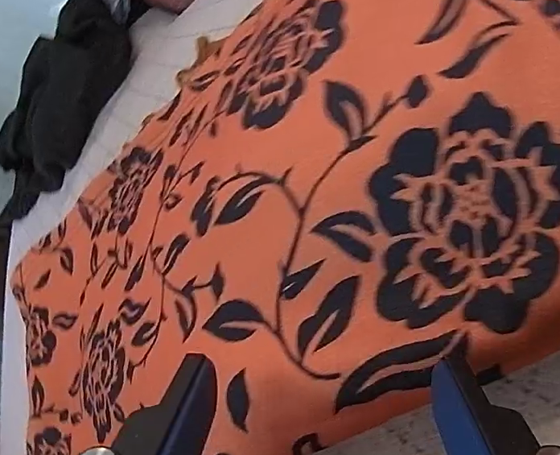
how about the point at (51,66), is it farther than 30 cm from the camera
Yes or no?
yes
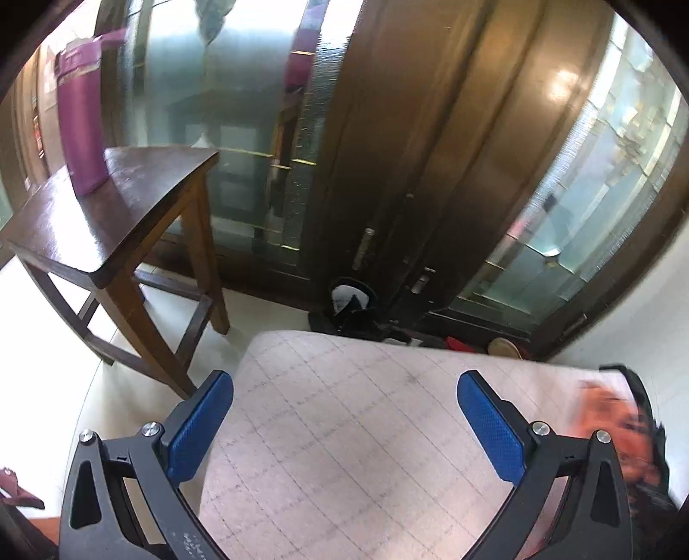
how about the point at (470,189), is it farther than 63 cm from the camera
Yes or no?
no
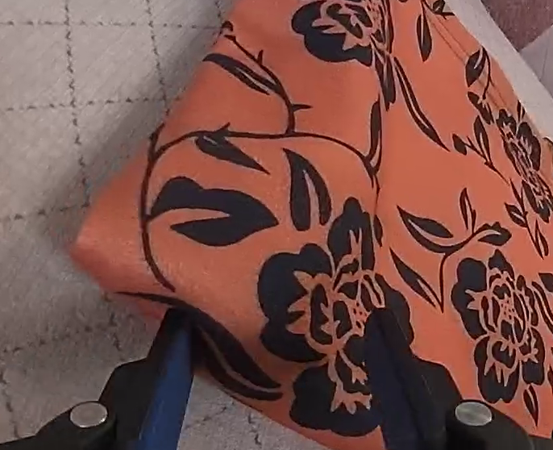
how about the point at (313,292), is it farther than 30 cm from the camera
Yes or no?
no
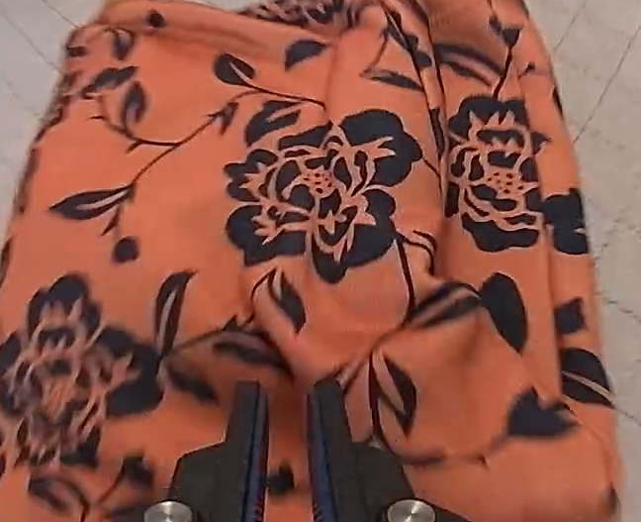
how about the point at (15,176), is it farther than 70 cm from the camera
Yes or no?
no
